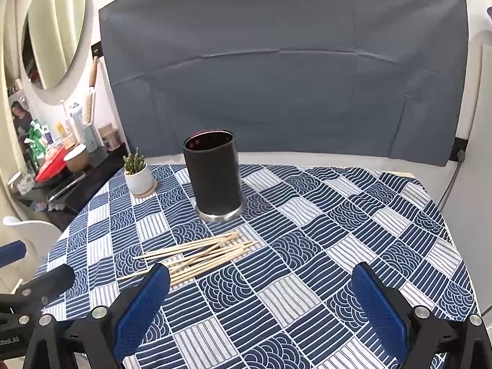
Of the black cylindrical holder near (210, 154) and the small potted succulent, the narrower object in reality is the small potted succulent.
From the small potted succulent near (137, 174), the spot where the black cylindrical holder near (210, 154) is lies, in the camera's frame, 227 millimeters right, 12 millimeters up and 136 millimeters back.
